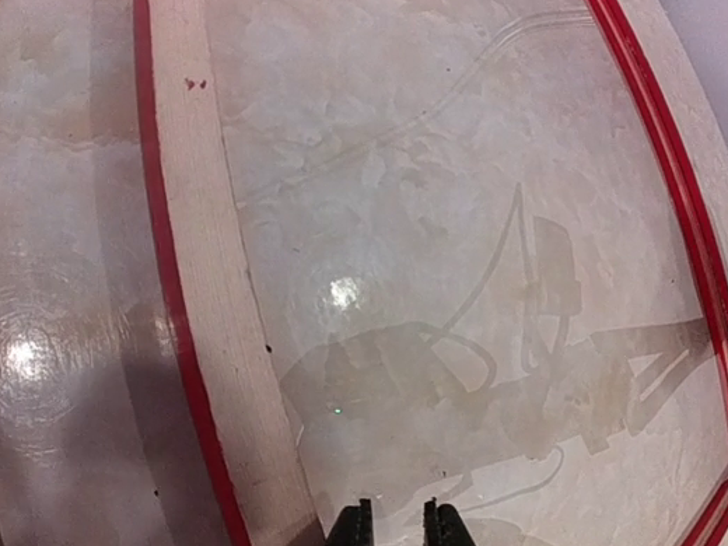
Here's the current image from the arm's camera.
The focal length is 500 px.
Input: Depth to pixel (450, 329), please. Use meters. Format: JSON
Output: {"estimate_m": 0.152}
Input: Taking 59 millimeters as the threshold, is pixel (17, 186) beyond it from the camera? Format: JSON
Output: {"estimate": true}
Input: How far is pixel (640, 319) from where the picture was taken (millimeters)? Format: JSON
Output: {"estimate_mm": 220}
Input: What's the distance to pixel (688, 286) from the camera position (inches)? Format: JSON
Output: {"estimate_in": 10.5}
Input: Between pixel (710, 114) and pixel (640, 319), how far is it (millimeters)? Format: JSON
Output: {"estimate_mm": 385}
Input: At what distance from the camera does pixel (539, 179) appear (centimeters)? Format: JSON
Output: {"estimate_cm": 20.0}
